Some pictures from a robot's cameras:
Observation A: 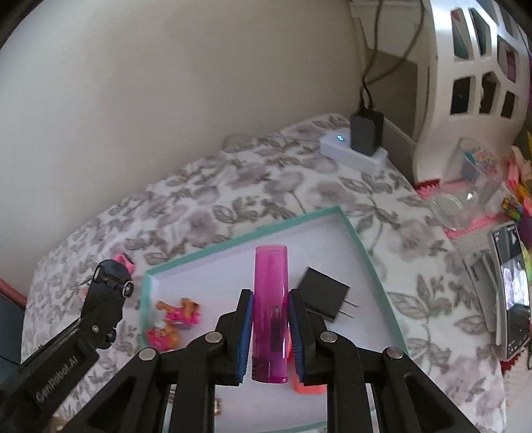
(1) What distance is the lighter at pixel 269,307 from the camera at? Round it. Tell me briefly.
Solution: I'd say 0.11 meters.
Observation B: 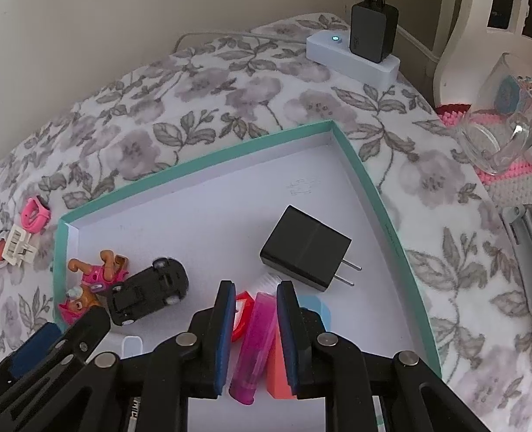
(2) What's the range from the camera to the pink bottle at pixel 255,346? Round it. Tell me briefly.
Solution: It's roughly 0.16 meters from the lens.
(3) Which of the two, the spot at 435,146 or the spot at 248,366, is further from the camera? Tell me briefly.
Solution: the spot at 435,146
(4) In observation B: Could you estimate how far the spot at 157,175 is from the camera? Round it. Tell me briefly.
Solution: Looks like 0.22 meters.
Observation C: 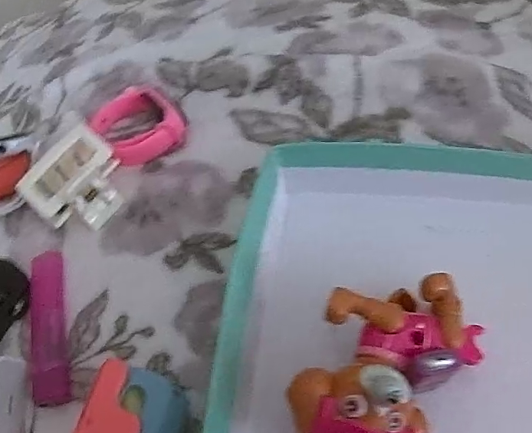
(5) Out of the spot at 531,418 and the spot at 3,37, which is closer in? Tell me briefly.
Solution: That's the spot at 531,418.
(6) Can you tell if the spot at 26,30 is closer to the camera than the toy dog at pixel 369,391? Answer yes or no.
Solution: No.
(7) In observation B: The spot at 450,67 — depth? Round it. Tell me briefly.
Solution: I'd say 0.21 meters.
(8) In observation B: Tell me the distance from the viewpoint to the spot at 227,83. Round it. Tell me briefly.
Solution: The depth is 0.30 meters.
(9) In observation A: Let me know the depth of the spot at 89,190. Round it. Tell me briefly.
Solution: About 0.48 meters.
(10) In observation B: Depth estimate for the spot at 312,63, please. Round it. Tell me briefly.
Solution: It's roughly 0.30 meters from the lens.
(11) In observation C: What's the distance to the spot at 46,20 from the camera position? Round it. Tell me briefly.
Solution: It's about 0.44 meters away.
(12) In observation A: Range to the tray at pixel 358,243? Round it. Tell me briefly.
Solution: The tray at pixel 358,243 sits about 0.23 meters away.
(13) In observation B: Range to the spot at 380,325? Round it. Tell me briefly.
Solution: Somewhere near 0.17 meters.
